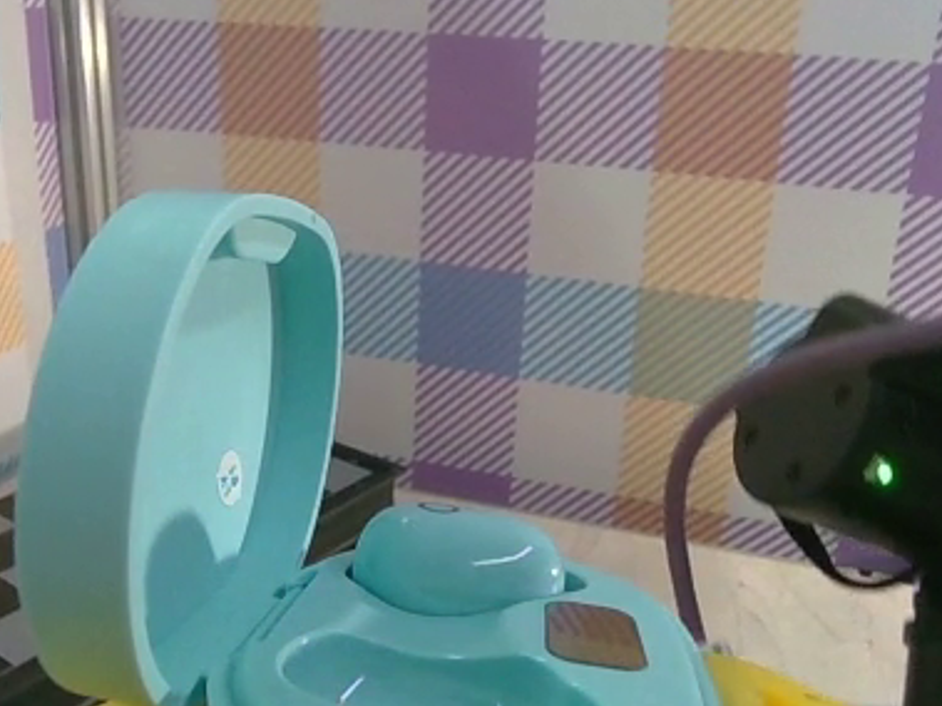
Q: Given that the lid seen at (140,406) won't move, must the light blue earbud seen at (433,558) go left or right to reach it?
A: left
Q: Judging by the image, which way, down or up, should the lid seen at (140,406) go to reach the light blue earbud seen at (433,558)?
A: down
